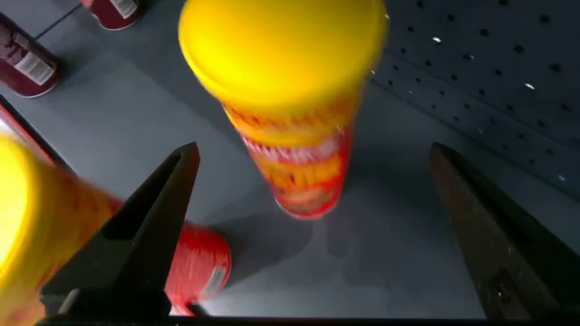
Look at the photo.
Prompt: How much more distant from the viewpoint is the point at 472,225 than the point at 99,294?
Response: about 3.1 cm

Prompt: Work out whether the point at 169,55 or the back can at pixel 290,118 is the more distant one.
Response: the point at 169,55

Prompt: How far do you reckon the point at 381,244 is from the back can at pixel 290,118?
Response: about 20.9 cm

Prompt: quick q: the point at 381,244 under 21 cm from the cam?
Response: no

Prompt: Depth to the point at 459,71, please.
Response: about 25.6 cm

